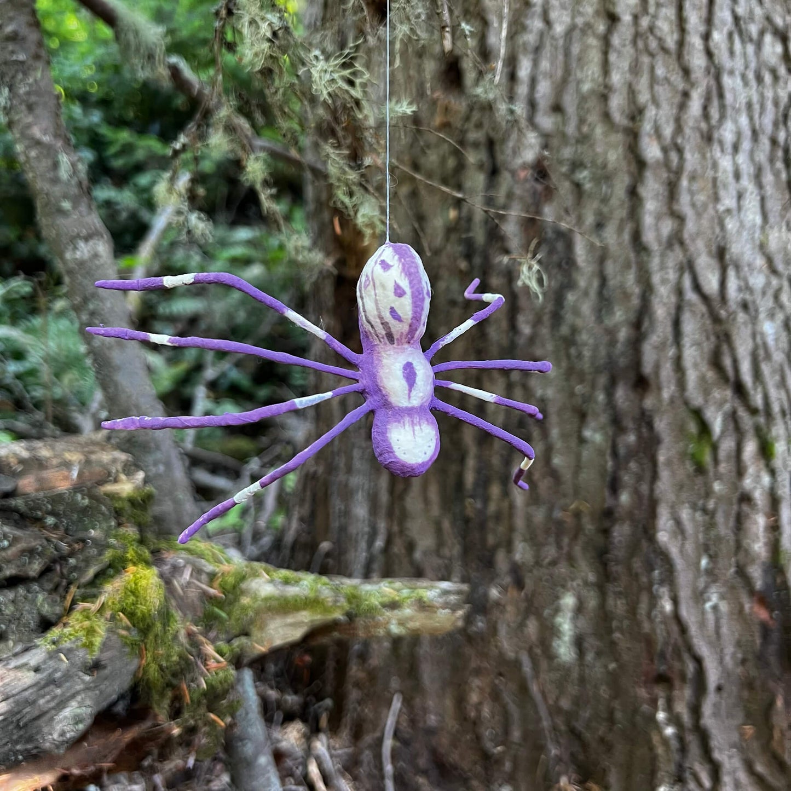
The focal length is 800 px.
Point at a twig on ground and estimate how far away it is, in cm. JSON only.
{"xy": [541, 711], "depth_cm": 36.0}
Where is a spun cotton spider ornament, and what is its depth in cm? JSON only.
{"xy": [371, 374], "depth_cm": 24.5}
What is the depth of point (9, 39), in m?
0.287
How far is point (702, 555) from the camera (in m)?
0.336
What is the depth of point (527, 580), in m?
0.365
